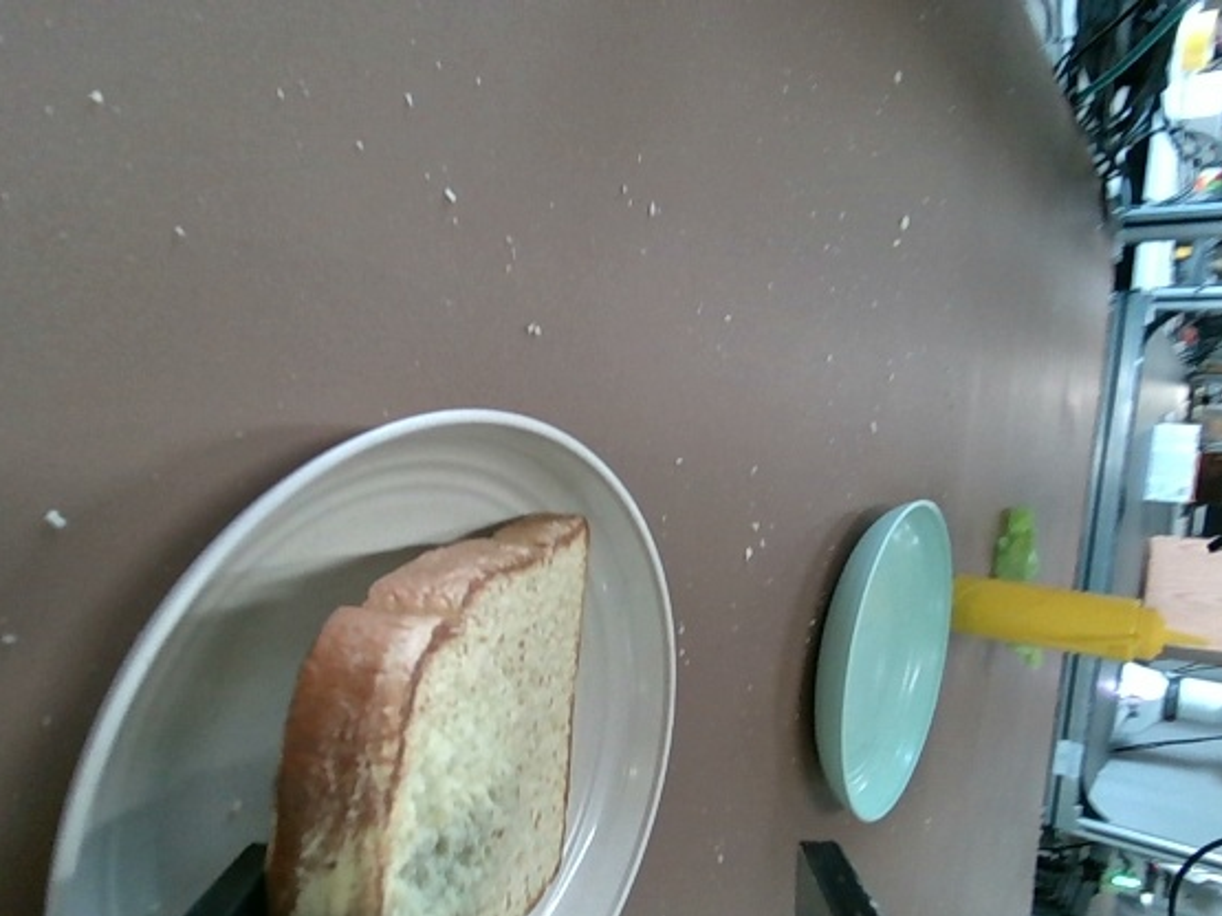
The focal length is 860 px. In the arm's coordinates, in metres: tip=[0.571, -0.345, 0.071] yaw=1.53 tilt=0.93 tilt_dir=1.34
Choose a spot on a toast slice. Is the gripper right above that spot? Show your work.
Toast slice: pixel (432, 815)
Spot straight below the gripper: (470, 824)
Error right in the image ≈ -0.016 m
Error up in the image ≈ 0.012 m
Image right, in the arm's axes = (cos(yaw), sin(yaw)) = (cos(1.53), sin(1.53)) = (0.041, 0.999)
Image up, in the arm's axes = (-sin(yaw), cos(yaw)) = (-0.999, 0.041)
Move = error right × image right + error up × image up = -0.016 × (0.041, 0.999) + 0.012 × (-0.999, 0.041) = (-0.013, -0.015) m
Target = tip + move = (0.571, -0.345) + (-0.013, -0.015) = (0.558, -0.360) m
Distance to move = √((-0.013)² + (-0.015)²) = 0.01985 m
Lined up (within 0.02 m)? 0.01985 < 0.02, so yes
